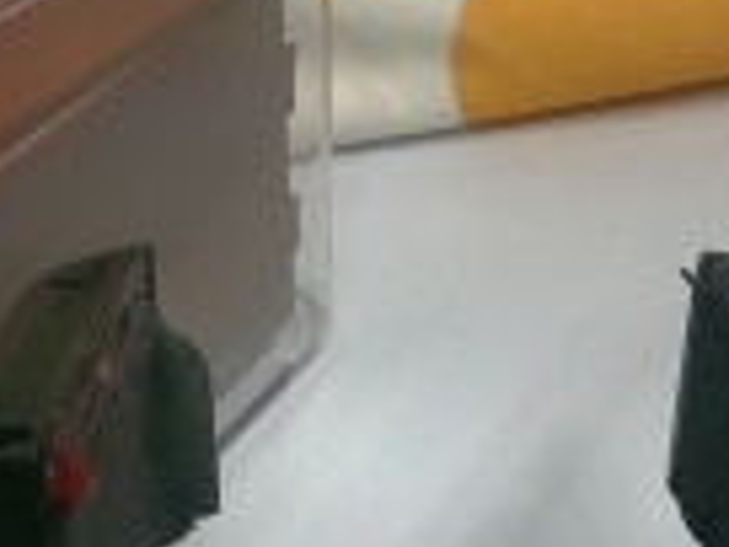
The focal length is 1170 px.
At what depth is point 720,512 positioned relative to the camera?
8.6cm

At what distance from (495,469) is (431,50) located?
0.07 meters

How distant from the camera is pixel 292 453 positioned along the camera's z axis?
0.509 feet

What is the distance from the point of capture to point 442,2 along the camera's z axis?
0.19 metres

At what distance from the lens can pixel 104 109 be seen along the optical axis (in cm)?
11.1

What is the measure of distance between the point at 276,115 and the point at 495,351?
0.05m

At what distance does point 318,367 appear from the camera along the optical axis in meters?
0.17

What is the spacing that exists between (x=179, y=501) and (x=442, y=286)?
94 millimetres

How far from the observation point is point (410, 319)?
17.4cm

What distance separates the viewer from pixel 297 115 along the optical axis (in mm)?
137

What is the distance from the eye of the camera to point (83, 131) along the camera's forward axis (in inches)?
4.29

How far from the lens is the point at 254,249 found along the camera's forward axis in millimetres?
142

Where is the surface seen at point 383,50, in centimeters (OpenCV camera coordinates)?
(0.3, -3.6, 19.3)

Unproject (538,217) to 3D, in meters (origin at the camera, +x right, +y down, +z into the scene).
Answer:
(0.028, -0.009, 0.191)

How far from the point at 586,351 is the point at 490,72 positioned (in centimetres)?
5.2

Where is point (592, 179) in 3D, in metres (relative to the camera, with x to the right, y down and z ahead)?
(0.038, -0.016, 0.197)
